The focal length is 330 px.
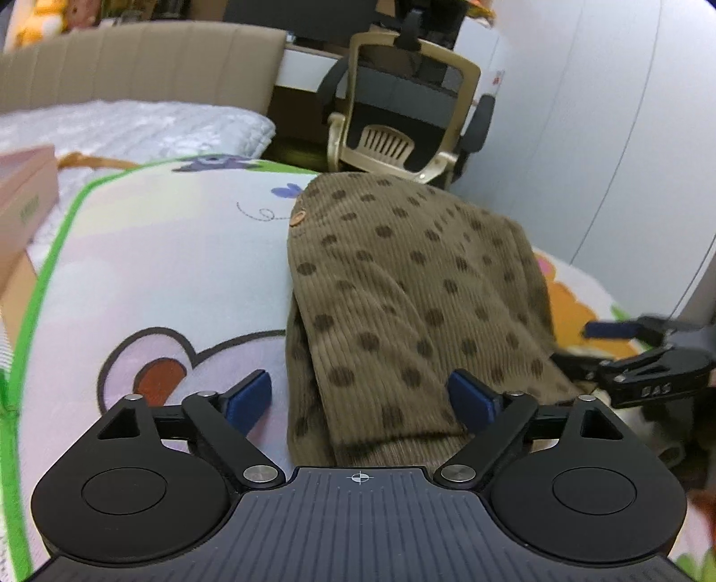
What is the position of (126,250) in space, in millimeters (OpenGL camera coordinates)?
(-174, 34, -207)

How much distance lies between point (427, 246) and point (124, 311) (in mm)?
185

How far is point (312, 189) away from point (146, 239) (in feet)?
0.451

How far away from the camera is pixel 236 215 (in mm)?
282

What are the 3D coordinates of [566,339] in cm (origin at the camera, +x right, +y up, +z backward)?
(20.8, -4.3, -29.1)

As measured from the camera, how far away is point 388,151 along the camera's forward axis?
3.549ft

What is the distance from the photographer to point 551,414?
0.079m

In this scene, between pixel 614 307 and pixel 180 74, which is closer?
pixel 614 307

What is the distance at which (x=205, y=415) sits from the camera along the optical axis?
0.080m

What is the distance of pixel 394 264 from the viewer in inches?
7.07

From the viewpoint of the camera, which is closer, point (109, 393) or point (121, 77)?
point (109, 393)

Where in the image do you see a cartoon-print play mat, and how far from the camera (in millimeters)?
(170,268), 207 millimeters

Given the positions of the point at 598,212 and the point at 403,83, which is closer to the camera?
the point at 598,212

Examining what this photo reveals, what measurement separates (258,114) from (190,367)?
3.401 ft

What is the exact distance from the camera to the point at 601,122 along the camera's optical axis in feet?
2.405

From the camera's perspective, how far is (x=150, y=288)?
0.186 metres

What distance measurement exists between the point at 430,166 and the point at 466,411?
3.467 feet

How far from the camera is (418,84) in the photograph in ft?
3.530
